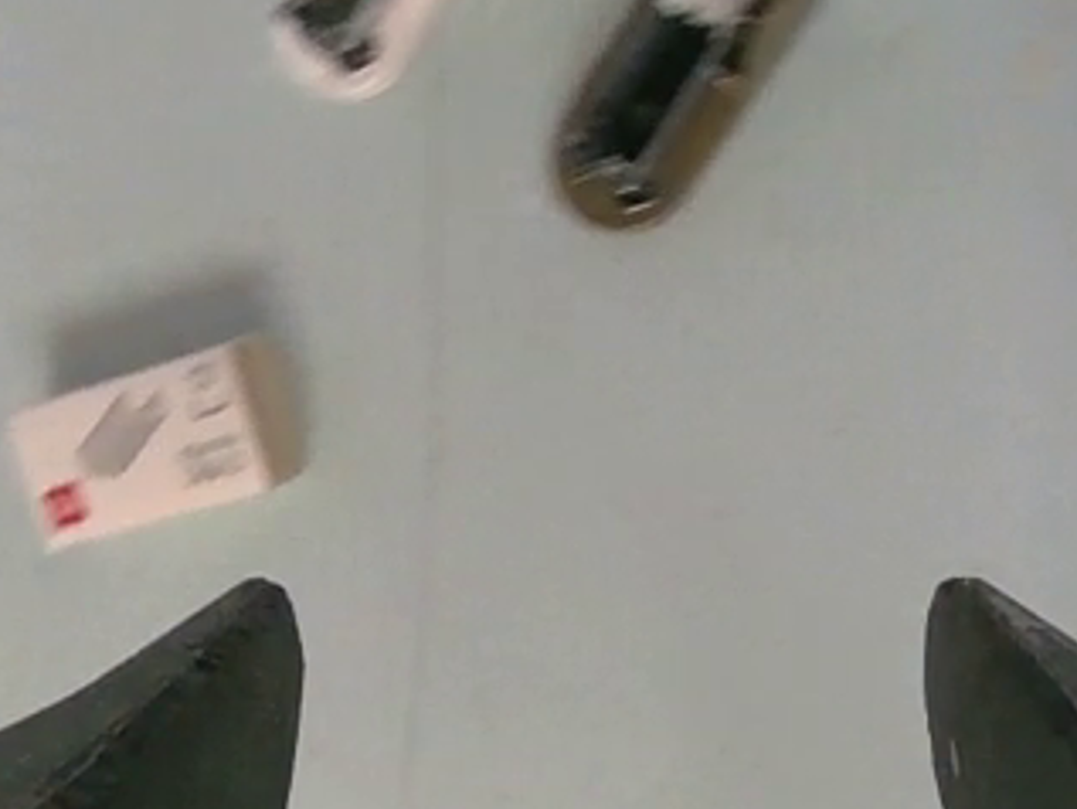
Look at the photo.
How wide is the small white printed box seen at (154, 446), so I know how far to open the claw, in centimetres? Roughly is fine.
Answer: 3 centimetres
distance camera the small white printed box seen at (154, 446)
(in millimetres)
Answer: Maybe 291 millimetres.
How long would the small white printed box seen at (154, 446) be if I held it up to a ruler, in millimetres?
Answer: Maybe 57 millimetres.
